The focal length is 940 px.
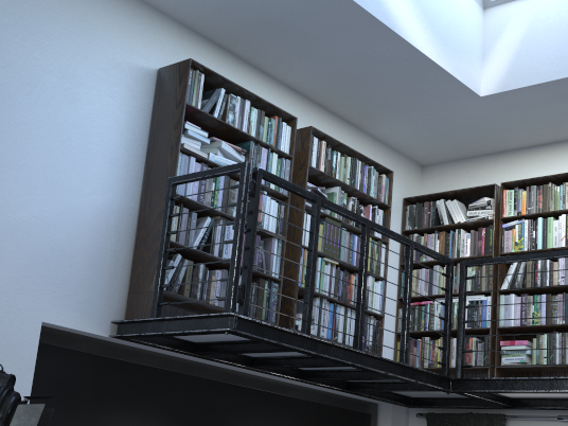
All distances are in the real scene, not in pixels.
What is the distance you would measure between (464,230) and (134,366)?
312 cm

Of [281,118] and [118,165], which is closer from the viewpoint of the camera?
[118,165]

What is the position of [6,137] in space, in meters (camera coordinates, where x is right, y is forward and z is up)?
(-1.47, 5.00, 0.40)

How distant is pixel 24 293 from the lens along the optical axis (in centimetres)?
496

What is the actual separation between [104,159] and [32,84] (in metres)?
0.61

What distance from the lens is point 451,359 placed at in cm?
721

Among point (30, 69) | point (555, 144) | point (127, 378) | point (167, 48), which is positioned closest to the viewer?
point (30, 69)

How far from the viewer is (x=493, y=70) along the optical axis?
677 centimetres

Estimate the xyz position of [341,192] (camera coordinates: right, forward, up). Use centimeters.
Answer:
(42, 679, 15)

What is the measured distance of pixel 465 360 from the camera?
7.13 metres

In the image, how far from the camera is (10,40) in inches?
201

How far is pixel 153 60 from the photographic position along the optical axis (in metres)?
5.90

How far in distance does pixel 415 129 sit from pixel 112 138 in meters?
2.81

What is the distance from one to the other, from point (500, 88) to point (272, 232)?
6.49 ft

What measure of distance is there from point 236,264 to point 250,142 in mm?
1398

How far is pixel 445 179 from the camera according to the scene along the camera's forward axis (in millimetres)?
8049

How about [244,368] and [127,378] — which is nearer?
[127,378]

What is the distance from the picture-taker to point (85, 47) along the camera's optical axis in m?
5.49

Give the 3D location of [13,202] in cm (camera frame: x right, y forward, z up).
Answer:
(-144, 498, 5)

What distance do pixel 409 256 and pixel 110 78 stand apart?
2.23 metres

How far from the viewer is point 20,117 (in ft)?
16.7

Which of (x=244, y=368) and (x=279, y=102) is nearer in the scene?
(x=244, y=368)

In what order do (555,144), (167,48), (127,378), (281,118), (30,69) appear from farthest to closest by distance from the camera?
(555,144) > (281,118) > (167,48) > (127,378) > (30,69)
